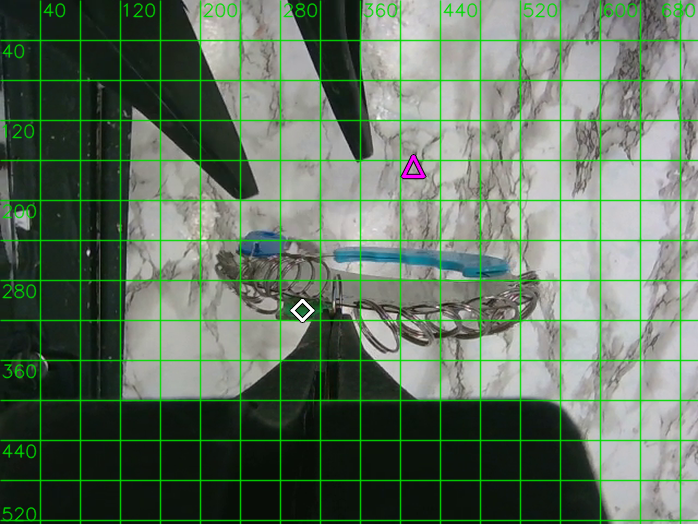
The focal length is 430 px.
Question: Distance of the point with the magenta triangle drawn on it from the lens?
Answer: Roughly 14.1 inches.

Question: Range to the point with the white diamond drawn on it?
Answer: Roughly 6.5 inches.

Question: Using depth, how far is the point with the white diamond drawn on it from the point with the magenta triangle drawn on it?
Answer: Roughly 9.0 inches.

